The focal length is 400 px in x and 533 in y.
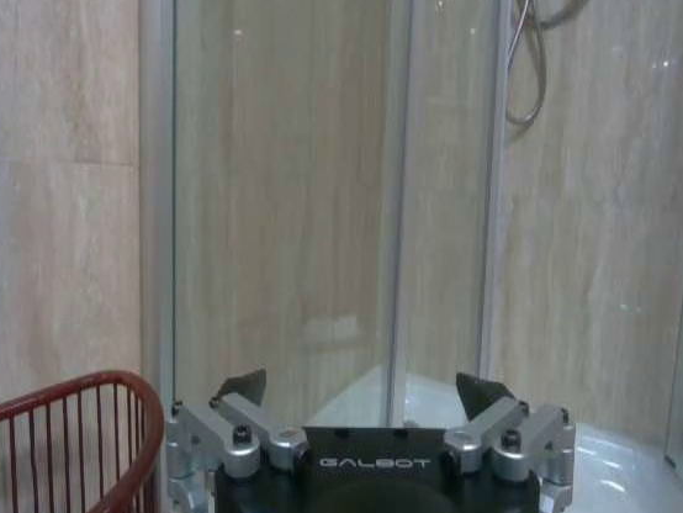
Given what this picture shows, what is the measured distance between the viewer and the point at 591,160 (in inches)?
37.30

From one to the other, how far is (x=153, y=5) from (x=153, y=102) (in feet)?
0.25

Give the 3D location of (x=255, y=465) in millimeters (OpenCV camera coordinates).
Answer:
(-27, 49, 127)

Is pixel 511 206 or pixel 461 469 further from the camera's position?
pixel 511 206

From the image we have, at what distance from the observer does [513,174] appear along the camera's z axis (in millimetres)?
1032

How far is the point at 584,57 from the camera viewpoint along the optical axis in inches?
37.28

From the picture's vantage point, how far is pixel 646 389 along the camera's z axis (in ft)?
2.98

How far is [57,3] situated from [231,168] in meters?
0.22

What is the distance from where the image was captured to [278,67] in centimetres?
54.0

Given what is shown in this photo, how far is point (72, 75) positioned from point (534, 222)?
3.178 feet

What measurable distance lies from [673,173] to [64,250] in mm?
1119

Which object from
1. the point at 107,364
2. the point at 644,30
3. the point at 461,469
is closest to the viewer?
the point at 461,469

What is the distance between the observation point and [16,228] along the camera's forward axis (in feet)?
1.38

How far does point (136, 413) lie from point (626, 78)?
1.07m

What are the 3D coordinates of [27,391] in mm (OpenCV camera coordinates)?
(-341, 110, 439)

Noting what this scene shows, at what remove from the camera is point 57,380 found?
46.3 cm

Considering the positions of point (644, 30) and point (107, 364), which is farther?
point (644, 30)

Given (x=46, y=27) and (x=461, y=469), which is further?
(x=46, y=27)

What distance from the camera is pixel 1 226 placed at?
1.344ft

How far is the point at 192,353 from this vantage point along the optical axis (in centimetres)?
49.9

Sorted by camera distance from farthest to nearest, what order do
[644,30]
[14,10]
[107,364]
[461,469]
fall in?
[644,30]
[107,364]
[14,10]
[461,469]

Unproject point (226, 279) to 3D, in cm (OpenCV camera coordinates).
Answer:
(-15.1, 2.2, 52.6)

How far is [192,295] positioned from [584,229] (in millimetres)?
894
